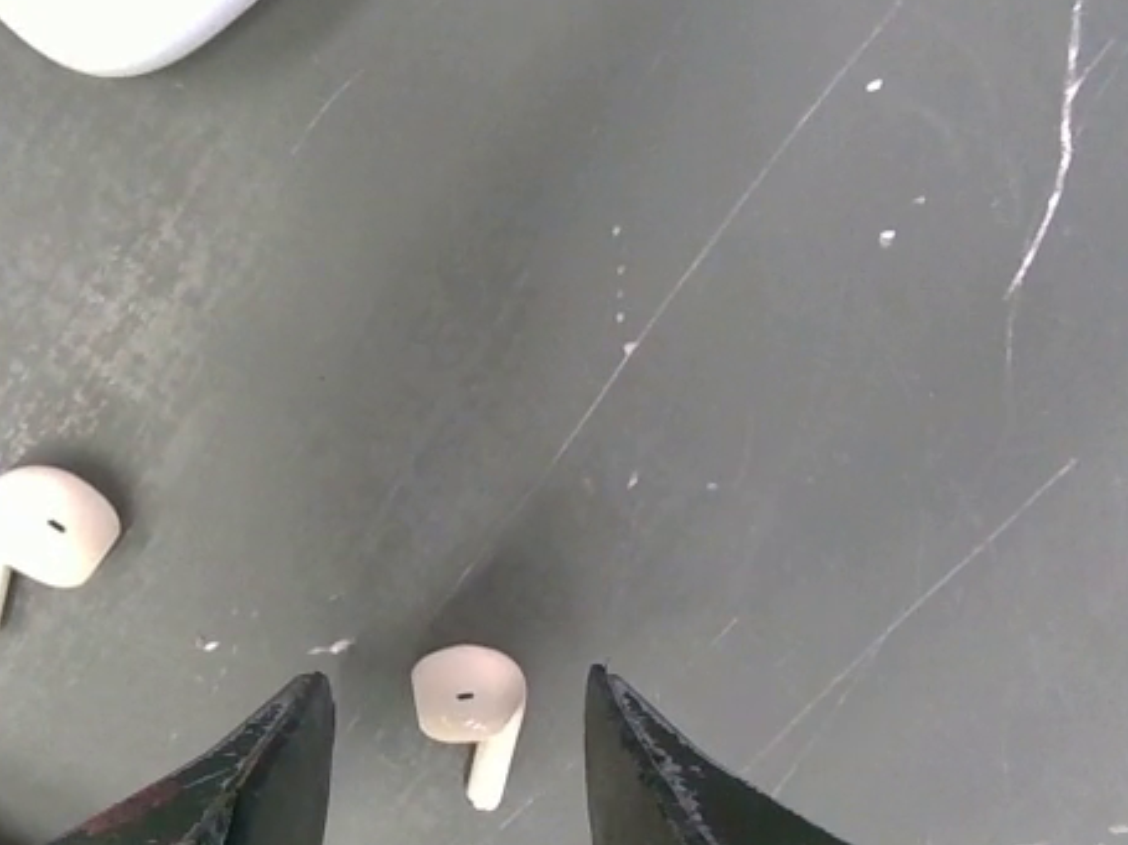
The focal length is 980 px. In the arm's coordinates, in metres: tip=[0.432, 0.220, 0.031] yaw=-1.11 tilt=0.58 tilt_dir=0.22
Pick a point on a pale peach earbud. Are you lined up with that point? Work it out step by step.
Pale peach earbud: at (469, 690)
Going straight down, the gripper lands at: (458, 692)
Offset right in the image ≈ 0.001 m
Offset up in the image ≈ 0.000 m
Image right, in the arm's axes = (cos(yaw), sin(yaw)) = (cos(-1.11), sin(-1.11)) = (0.445, -0.896)
Image up, in the arm's axes = (-sin(yaw), cos(yaw)) = (0.896, 0.445)
Move = offset right × image right + offset up × image up = 0.001 × (0.445, -0.896) + 0.000 × (0.896, 0.445) = (0.000, -0.001) m
Goal = tip + move = (0.432, 0.220) + (0.000, -0.001) = (0.432, 0.219) m
Distance to move = √(0.000² + (-0.001)²) = 0.001 m
Lined up (within 0.02 m)? 0.001 < 0.02, so yes
